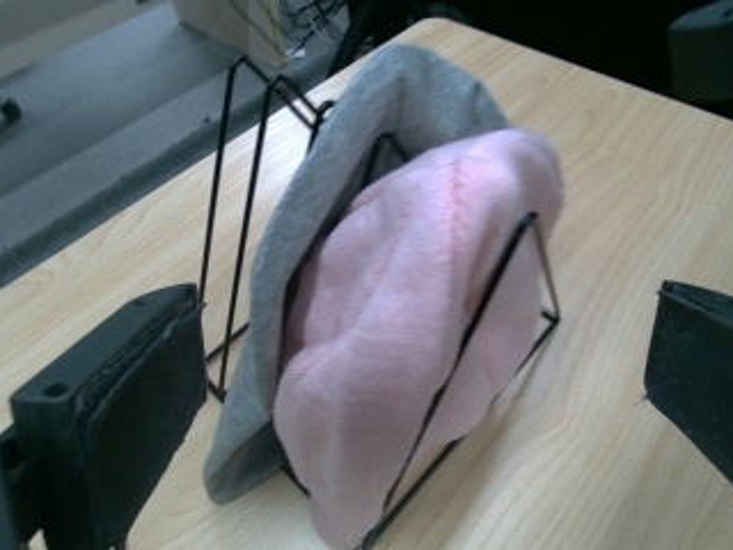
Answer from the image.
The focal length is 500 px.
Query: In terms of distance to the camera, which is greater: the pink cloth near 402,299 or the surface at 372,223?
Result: The surface at 372,223.
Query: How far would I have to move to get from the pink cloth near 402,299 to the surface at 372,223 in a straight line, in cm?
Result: Approx. 3.4 cm.
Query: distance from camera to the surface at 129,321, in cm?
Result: Approx. 7.6 cm.
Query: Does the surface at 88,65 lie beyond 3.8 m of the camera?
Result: No.
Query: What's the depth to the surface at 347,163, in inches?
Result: Approx. 6.7 in.
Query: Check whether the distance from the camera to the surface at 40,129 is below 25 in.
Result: No.
